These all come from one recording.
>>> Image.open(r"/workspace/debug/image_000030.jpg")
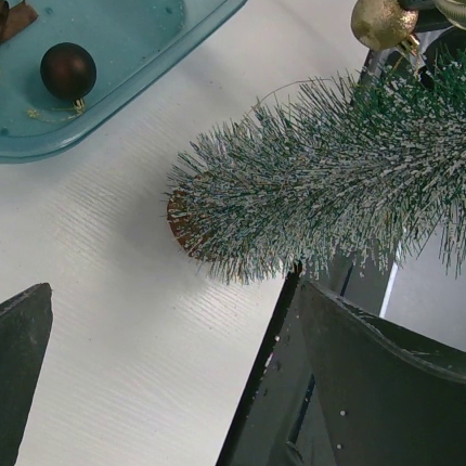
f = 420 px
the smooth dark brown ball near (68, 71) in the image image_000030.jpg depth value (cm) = 35.1
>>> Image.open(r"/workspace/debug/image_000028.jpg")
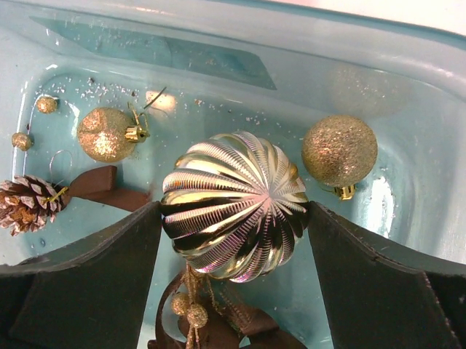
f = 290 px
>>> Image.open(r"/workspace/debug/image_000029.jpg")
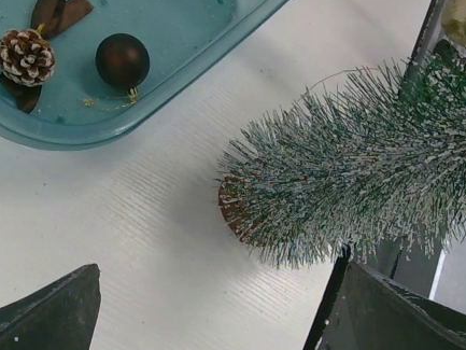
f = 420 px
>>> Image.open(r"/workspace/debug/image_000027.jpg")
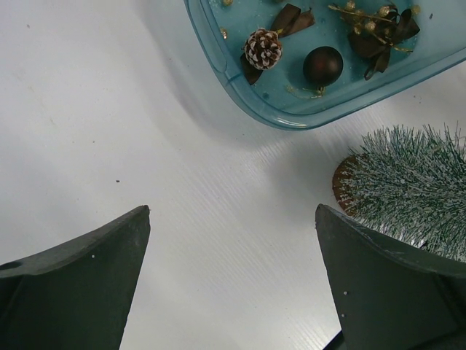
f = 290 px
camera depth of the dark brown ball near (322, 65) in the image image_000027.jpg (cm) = 33.4
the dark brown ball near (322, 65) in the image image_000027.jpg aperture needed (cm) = 4.7
